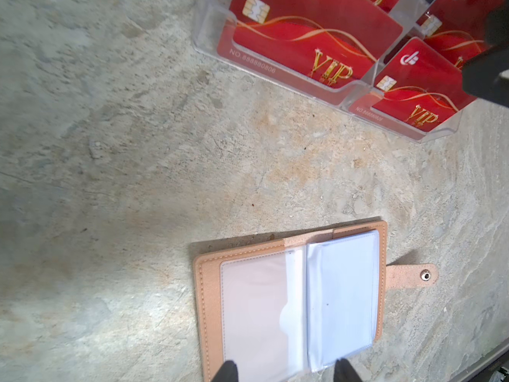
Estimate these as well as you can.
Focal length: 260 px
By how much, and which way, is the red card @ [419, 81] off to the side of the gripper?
right 0.092 m

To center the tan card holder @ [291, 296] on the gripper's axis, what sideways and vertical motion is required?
right 0.006 m; down 0.034 m

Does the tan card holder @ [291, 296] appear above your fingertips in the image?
yes

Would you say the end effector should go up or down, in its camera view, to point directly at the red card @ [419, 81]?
up

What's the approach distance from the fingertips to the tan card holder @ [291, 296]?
0.078 m

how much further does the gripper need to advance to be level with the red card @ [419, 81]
0.130 m

